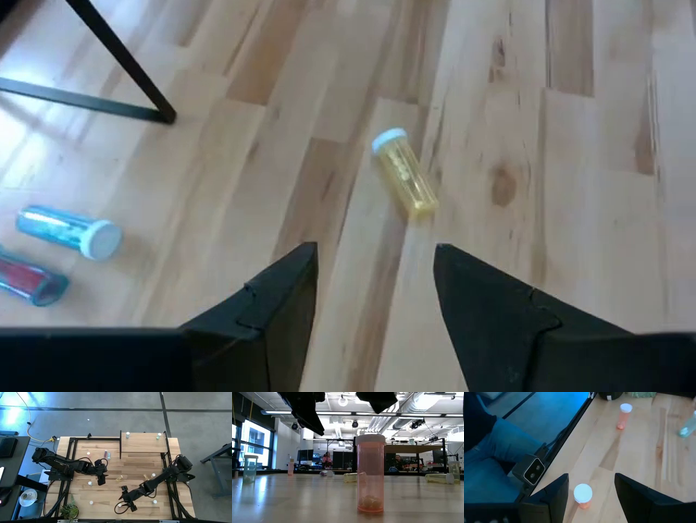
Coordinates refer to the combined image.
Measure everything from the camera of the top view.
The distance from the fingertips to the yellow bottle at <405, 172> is 16cm.
